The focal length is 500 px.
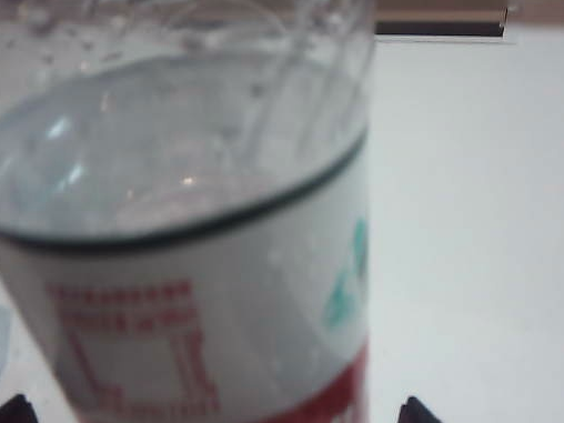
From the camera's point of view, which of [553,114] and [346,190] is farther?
[553,114]

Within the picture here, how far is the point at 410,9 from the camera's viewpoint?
1.819 ft

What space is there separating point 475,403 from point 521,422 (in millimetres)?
14

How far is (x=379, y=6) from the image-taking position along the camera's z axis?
0.564 meters

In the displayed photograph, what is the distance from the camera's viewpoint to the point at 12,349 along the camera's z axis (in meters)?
0.212

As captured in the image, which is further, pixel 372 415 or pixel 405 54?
pixel 405 54

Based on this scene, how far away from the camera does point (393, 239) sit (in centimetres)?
24.9

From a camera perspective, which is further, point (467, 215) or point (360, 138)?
point (360, 138)

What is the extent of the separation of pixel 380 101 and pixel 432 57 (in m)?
0.100

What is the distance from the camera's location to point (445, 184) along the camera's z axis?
284mm

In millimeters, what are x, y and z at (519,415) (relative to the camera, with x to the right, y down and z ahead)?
(78, 68, 169)

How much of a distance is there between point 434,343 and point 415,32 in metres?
0.392

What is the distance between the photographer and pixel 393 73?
427 millimetres

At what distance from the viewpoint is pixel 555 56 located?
0.422 m

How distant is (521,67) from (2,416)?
426 millimetres

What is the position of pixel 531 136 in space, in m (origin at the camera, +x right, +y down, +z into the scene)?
(0.154, -0.047, 0.319)

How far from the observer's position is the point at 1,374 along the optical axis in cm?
20.1

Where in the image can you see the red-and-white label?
[181, 331]
